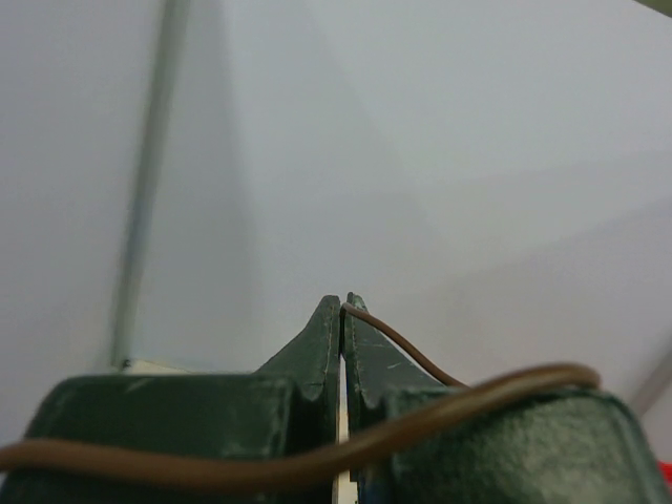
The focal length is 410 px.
Estimate the depth separation of the spot at pixel x=361, y=165 relative to the spot at pixel x=117, y=148. (in mm) No need to be exact.
128 mm.
In three-dimensional space, how far apart are the spot at pixel x=476, y=249 and the spot at pixel x=603, y=314 in mm? No need to be exact.
352 mm.
Along the viewing direction, how far away is the spot at pixel x=563, y=249 in mm? No need to be exact.
832 mm.
Which sits closer to the camera, the spot at pixel x=432, y=43 or the spot at pixel x=476, y=249, in this frame?
The spot at pixel x=432, y=43.
Find the depth of the spot at pixel x=603, y=314. (in mm) No need to be exact.
903 mm.
So how far away from us is the spot at pixel x=203, y=339 in this picture in mm? No need to be exact.
881 mm.
